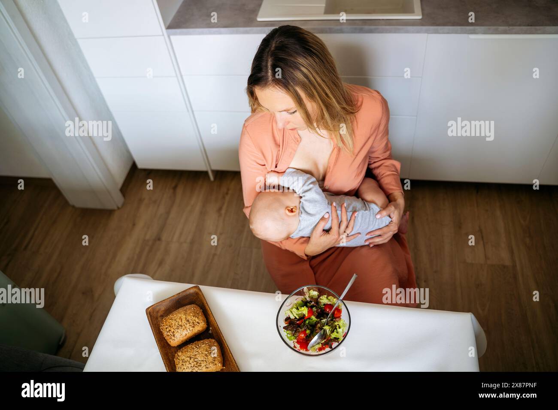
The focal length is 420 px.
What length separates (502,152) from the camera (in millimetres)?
2074

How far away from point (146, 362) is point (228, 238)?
122 cm

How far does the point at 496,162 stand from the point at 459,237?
0.43 m

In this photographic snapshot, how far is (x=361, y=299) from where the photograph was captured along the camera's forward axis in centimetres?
137

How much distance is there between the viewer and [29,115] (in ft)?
6.63

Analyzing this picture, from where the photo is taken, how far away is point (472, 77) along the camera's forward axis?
5.89 feet

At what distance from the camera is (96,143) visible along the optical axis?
2256 mm

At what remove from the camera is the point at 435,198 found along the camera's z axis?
2.30 meters

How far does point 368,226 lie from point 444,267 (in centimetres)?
80

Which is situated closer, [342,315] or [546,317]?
[342,315]

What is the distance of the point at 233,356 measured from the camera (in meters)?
1.06

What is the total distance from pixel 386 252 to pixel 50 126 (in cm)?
171

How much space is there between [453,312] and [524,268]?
1.20m

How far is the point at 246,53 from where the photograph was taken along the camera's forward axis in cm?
187

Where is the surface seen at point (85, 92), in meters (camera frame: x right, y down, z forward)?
(-1.01, -0.59, 2.17)

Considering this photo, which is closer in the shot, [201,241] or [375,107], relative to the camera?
[375,107]

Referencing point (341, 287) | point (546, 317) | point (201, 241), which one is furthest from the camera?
point (201, 241)

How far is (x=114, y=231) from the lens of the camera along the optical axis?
2363 millimetres

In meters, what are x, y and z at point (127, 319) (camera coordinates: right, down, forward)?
(-0.41, 0.31, 1.13)

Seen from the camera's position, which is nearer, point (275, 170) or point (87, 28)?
point (275, 170)

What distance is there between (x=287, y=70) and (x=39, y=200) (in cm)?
207

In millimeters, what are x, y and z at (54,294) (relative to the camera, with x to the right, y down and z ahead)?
(-1147, 457, 2119)

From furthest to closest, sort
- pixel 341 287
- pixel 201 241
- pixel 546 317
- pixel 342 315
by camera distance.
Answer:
pixel 201 241 → pixel 546 317 → pixel 341 287 → pixel 342 315
